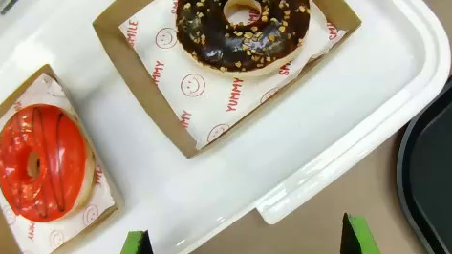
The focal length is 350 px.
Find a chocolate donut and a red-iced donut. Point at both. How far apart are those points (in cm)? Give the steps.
Chocolate donut: at (253, 49), depth ≈ 21.1 cm
Red-iced donut: at (43, 154), depth ≈ 23.0 cm
Offset in the image plane ≈ 16.3 cm
Depth offset = 23.0 - 21.1 = 1.9 cm
Distance = √(offset in the image plane² + depth offset²) = √(16.3² + 1.9²) = 16.4 cm
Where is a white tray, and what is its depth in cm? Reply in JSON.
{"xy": [381, 77], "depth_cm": 22.5}
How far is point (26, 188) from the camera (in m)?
0.238
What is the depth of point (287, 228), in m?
0.233
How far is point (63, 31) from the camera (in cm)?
28.9
